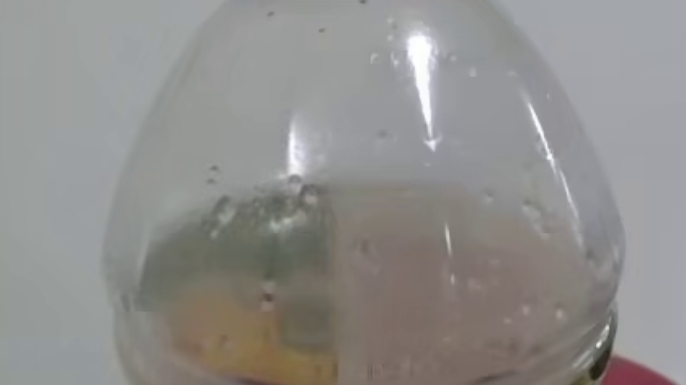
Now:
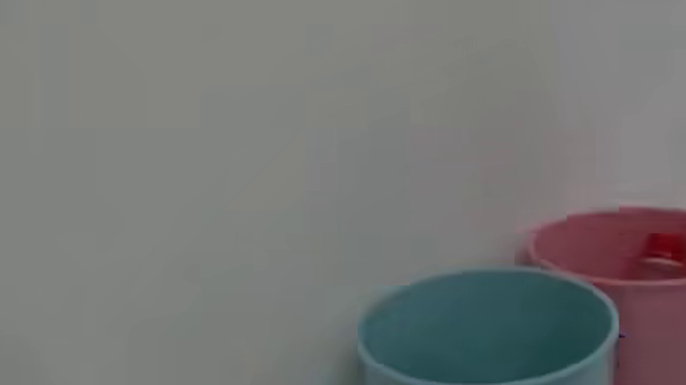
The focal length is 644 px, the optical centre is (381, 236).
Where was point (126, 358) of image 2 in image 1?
out of view
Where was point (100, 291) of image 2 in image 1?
[65, 319]
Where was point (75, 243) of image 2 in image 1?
[55, 266]
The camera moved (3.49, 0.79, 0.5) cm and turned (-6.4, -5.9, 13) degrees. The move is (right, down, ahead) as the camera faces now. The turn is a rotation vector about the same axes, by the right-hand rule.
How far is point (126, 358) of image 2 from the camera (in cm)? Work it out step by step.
Match in image 1: out of view, so can't triangulate
Depth ≈ 38.8 cm
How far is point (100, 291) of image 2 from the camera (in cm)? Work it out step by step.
Match in image 1: (65, 319)
Lens distortion: small
Without the rotation = (65, 319) rotated by (6.4, 5.9, -13) degrees = (164, 303)
Shift in x = 164 - 100 = 64 px
Pixels from centre = 164 - 381 = -217 px
Depth = (focal length · move right - pixels from centre · move ahead) / shift = (644 · 3.49 - (-217) · 0.5) / 64 = (2247.56 - (-108.5)) / 64 = 2356.06 / 64 = 36.8 cm
